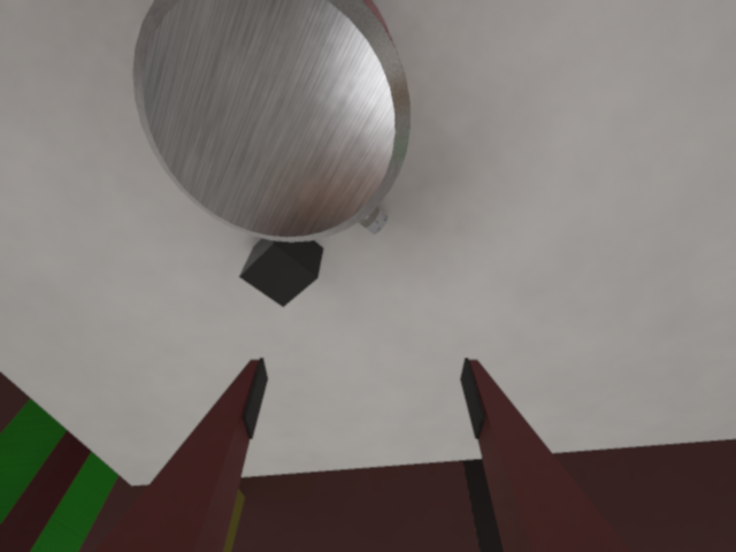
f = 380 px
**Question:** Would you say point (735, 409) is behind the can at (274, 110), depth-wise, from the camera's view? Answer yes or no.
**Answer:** Yes

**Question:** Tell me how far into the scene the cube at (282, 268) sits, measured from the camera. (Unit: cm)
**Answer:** 22.3 centimetres

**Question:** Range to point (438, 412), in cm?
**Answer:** 36.2 centimetres

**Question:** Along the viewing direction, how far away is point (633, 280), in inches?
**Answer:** 10.5 inches

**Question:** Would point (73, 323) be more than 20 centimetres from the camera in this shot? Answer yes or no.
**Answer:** Yes

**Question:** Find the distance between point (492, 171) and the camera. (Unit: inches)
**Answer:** 8.7 inches

